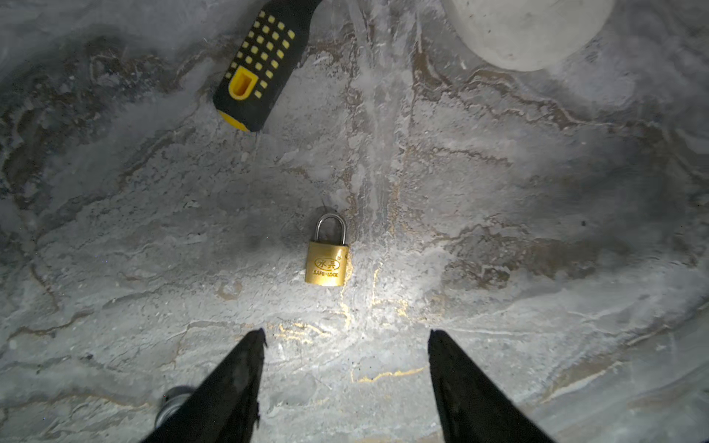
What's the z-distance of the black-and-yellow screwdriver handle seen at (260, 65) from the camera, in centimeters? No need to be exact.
12 centimeters
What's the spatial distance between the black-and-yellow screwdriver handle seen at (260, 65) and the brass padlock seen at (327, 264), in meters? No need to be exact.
0.11 meters
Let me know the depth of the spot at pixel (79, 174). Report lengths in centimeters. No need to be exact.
14 centimeters
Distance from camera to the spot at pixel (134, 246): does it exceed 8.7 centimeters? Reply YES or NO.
YES
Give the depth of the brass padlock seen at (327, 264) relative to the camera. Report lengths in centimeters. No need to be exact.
15 centimeters
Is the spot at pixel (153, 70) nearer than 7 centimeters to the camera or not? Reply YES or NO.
NO
